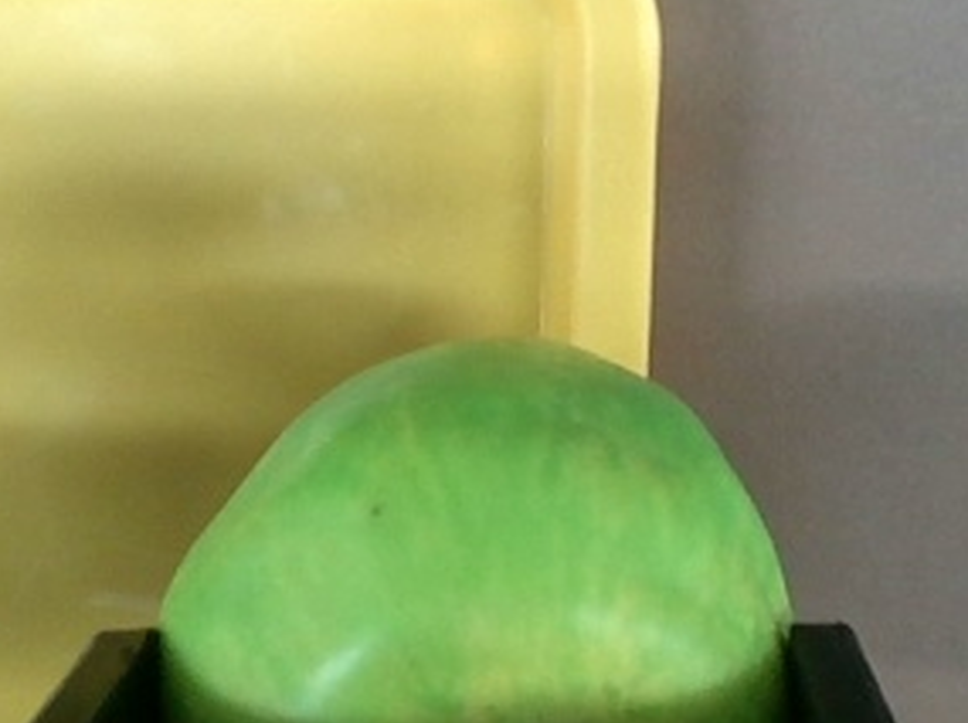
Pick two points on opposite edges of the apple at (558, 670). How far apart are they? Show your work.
True size ~ 6.6 cm
Edges: (164, 670), (779, 670)
Size in pixels = 779 - 164 = 615 px
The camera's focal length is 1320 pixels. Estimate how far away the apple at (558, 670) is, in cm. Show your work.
Depth = focal length * true size / size in pixels = 1320 * 6.6 / 615 = 14.2 cm
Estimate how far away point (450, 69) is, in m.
0.267
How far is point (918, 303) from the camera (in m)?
0.265
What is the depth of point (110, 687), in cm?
13.6
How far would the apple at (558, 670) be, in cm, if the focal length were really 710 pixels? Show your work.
Depth = focal length * true size / size in pixels = 710 * 6.6 / 615 = 7.6 cm
